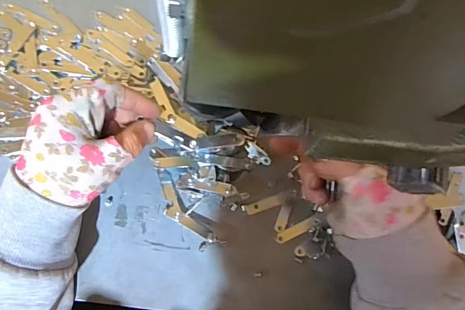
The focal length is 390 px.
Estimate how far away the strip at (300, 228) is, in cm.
36.1
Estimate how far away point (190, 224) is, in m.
0.351
